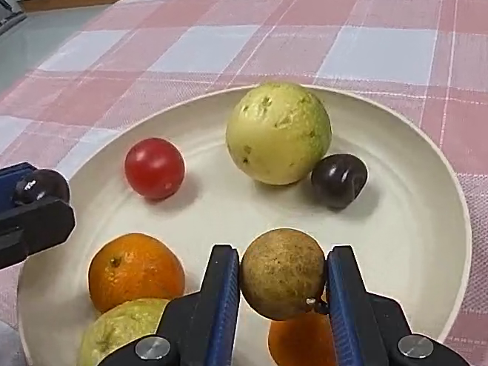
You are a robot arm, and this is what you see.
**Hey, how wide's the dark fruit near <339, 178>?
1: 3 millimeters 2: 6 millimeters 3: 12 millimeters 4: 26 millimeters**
4: 26 millimeters

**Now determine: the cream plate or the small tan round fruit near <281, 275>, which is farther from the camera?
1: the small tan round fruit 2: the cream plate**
2: the cream plate

